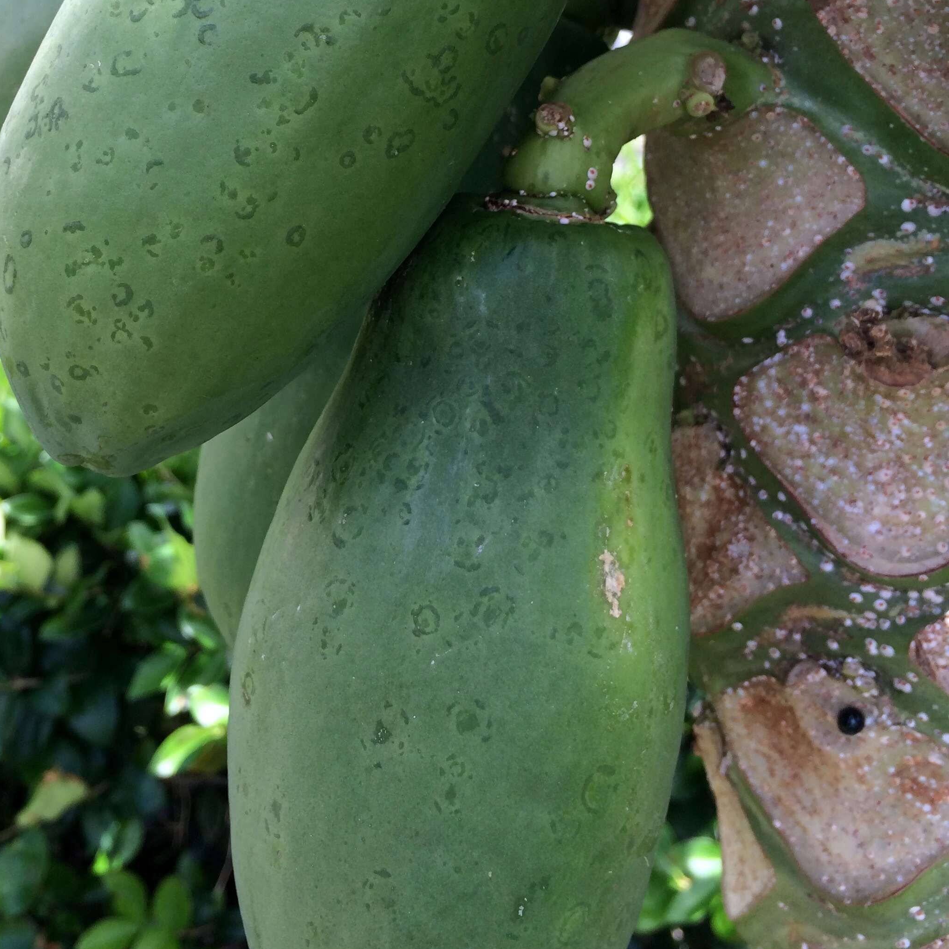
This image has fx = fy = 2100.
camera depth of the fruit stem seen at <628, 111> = 46 centimeters.
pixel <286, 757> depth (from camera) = 43 centimeters.
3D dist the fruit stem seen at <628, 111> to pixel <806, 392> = 7 centimeters.
